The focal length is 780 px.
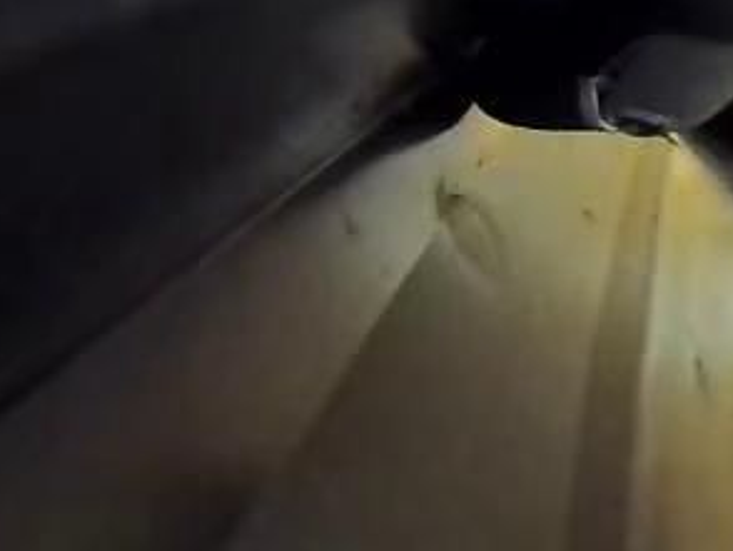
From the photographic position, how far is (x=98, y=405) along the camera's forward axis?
0.10 meters

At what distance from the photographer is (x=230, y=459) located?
0.12m

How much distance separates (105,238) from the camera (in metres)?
0.09

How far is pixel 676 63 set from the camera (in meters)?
0.10

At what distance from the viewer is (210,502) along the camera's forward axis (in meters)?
0.12

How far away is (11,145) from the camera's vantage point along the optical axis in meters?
0.08

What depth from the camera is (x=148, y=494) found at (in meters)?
0.11

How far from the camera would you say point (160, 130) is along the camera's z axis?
8.9 cm

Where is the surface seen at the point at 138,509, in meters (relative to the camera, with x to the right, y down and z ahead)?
(-0.031, 0.032, 0.105)

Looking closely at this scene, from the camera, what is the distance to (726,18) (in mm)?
87
